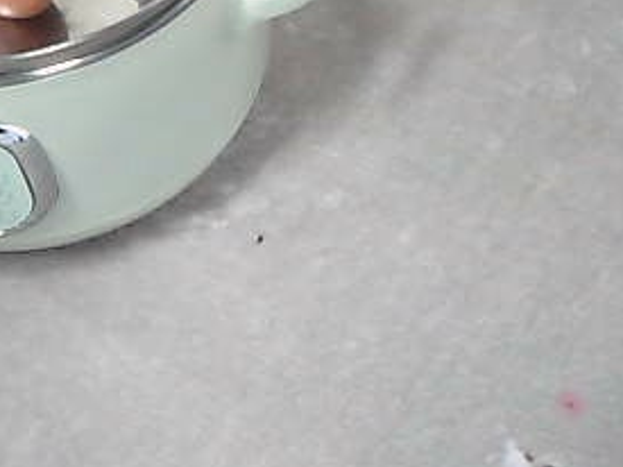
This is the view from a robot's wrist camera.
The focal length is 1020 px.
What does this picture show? It shows part of a mint green pot on a mostly empty grey surface.
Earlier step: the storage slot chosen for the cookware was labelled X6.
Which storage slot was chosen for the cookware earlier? The chosen storage slot was X6.
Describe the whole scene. A pale mint green pot with a shiny metal rim sits at the top left, partly cut off by the edge of the photo. The rest of the view is mostly a bare grey surface. There is a tiny black speck near the middle, and a small pinkish-red spot and a bit of something white towards the bottom right.
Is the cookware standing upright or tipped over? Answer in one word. Upright
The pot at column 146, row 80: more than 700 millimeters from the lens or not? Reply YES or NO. NO
